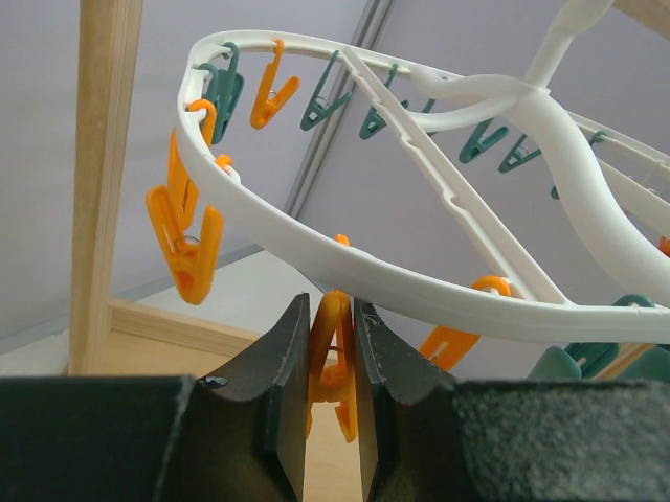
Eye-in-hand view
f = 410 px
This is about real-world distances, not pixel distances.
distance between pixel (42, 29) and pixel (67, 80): 5 centimeters
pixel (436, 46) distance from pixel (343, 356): 63 centimeters
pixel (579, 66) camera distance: 54 centimeters
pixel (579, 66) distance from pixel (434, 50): 21 centimeters
